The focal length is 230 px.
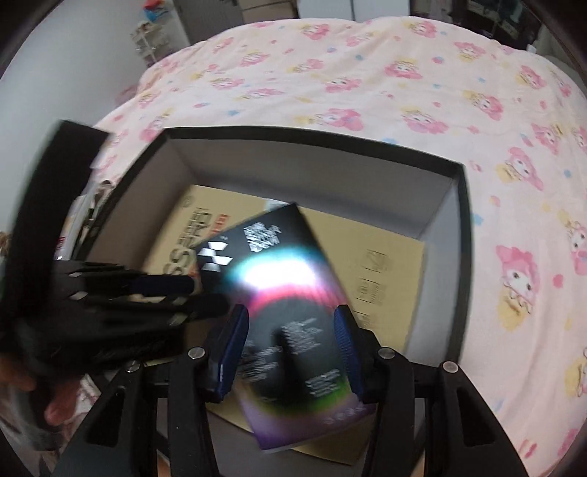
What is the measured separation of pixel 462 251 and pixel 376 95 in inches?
14.75

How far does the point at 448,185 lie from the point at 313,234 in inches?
4.64

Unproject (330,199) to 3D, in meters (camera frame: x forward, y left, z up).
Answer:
(0.213, -0.038, 0.049)

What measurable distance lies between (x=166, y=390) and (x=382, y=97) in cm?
47.9

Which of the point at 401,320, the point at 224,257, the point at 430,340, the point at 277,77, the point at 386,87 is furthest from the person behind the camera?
the point at 277,77

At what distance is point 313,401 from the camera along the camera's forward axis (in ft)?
0.426

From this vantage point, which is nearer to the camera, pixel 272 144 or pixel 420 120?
pixel 272 144

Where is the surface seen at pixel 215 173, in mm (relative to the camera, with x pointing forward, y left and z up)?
(242, 87, 90)

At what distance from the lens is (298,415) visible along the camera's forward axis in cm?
12.6

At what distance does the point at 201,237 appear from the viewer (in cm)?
21.9

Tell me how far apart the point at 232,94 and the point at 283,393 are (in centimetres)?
52.2

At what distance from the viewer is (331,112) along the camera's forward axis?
31.7 cm

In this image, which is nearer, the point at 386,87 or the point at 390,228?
the point at 390,228

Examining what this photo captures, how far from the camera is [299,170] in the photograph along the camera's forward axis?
0.635 feet

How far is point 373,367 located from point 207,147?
0.232 meters

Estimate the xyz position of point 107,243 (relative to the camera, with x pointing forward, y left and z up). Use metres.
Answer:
(0.179, 0.191, 0.008)

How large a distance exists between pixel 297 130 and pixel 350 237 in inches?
3.97

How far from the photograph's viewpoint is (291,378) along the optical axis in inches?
5.47

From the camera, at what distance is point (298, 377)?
139 millimetres

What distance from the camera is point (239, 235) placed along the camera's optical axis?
0.192m

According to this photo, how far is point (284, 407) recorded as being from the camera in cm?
13.0

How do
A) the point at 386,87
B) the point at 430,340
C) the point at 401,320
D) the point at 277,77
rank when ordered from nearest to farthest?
the point at 430,340
the point at 401,320
the point at 386,87
the point at 277,77

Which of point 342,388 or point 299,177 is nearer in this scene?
point 342,388
